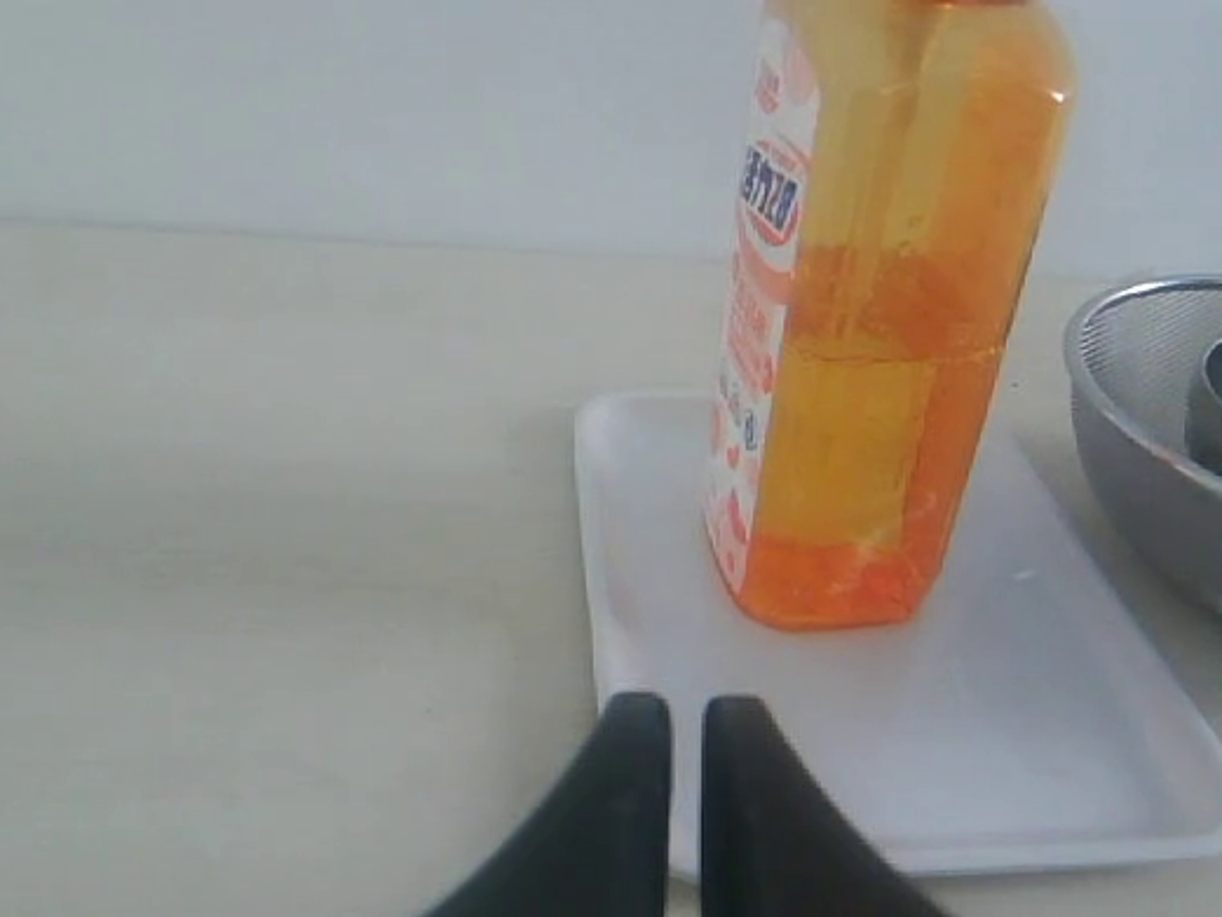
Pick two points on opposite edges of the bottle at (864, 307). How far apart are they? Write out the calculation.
Actual size ~ 9.3 cm
Opposite edges: (727, 286), (1010, 330)
Size in the image = sqrt((1010 - 727)**2 + (330 - 286)**2) = 286 px
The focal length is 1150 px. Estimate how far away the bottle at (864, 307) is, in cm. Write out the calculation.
Depth = focal length * actual size / size in the image = 1150 * 9.3 / 286 = 37.4 cm
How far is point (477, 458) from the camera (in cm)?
48.0
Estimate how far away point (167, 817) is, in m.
0.319
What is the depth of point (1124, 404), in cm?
48.1
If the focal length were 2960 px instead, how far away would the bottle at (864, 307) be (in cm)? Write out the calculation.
Depth = focal length * actual size / size in the image = 2960 * 9.3 / 286 = 96.3 cm
